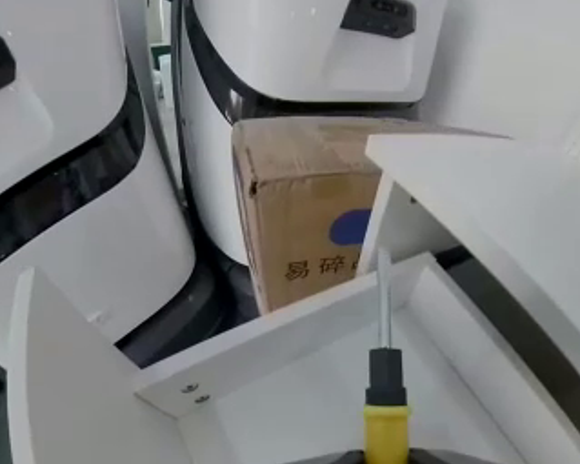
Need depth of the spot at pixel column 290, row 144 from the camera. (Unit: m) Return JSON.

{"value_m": 0.36}

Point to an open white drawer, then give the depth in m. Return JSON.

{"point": [264, 359], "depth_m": 0.25}

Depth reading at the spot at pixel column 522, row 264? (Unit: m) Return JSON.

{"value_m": 0.10}

